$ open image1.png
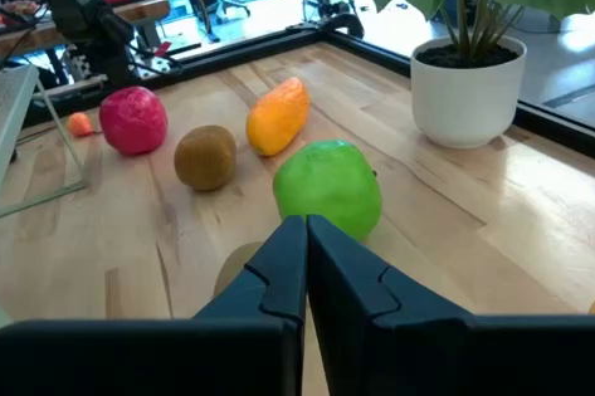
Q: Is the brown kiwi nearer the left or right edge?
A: left
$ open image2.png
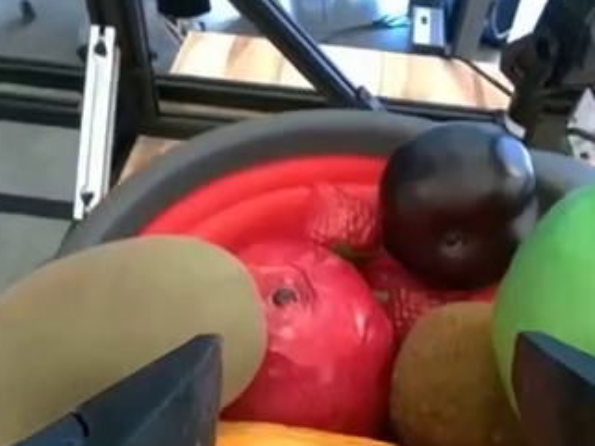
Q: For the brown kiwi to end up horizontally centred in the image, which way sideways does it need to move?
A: left
